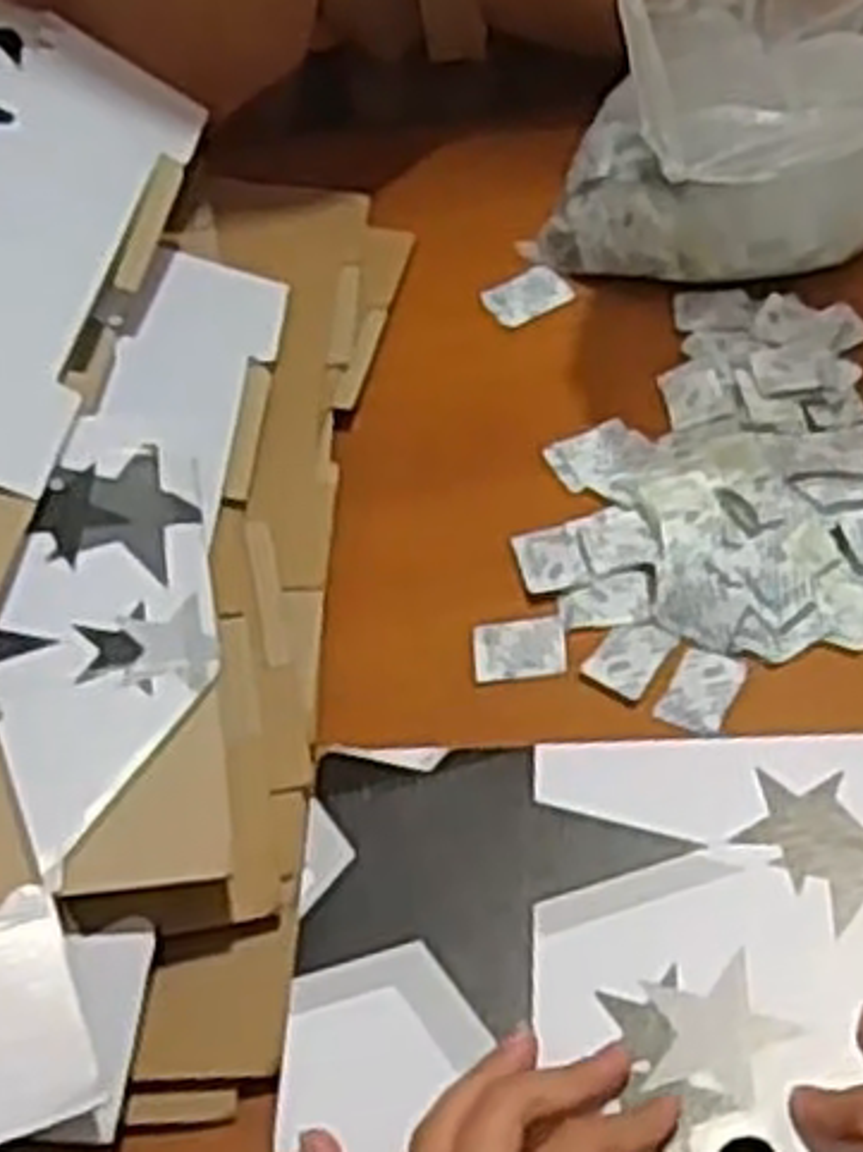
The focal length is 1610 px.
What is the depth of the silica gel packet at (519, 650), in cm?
70.1
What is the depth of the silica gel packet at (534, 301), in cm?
82.9
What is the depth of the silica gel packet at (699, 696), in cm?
68.6
